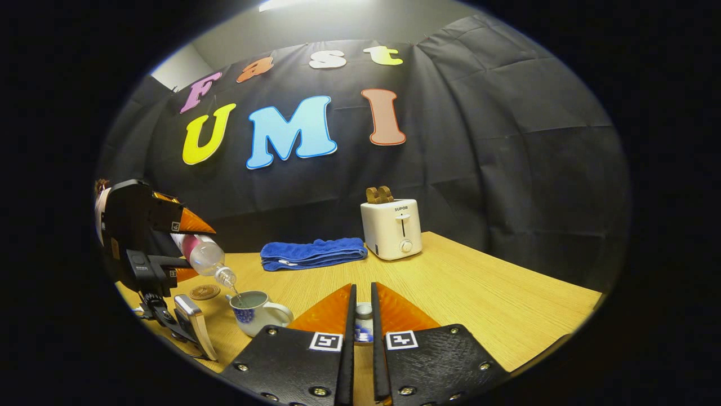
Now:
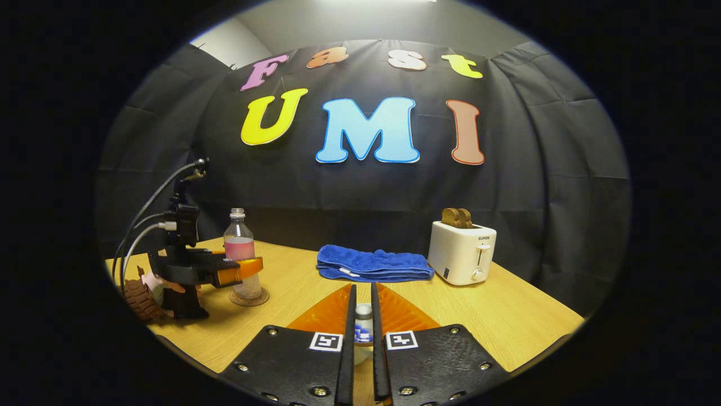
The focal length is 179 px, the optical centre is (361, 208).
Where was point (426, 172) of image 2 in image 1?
[347, 160]
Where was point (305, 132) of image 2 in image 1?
[236, 143]
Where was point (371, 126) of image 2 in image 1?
[291, 127]
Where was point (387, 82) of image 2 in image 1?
[306, 83]
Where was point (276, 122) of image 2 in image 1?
[211, 139]
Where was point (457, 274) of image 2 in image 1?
[385, 248]
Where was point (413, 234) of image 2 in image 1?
[346, 219]
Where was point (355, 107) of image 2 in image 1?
[277, 113]
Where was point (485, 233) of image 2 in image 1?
[403, 203]
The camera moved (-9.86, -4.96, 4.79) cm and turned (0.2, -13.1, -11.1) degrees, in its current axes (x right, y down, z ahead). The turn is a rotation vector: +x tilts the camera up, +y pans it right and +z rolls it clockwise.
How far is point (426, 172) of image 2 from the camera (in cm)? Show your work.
Same point in image 1: (347, 160)
Lens distortion: too large to triangulate
Estimated depth ≈ 59.6 cm
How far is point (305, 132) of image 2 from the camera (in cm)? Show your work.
Same point in image 1: (236, 143)
Lens distortion: too large to triangulate
Estimated depth ≈ 64.5 cm
